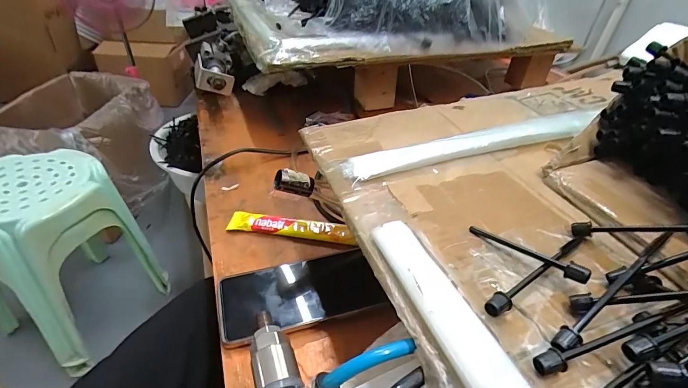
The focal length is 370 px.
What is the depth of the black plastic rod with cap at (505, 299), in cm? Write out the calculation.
Edges: (491, 316), (575, 237)
True span ≈ 6.9 cm
Apparent span = √((575 − 491)² + (316 − 237)²) = 115 px
Distance = focal length × true span ÷ apparent span = 370 × 6.9 ÷ 115 = 22.2 cm
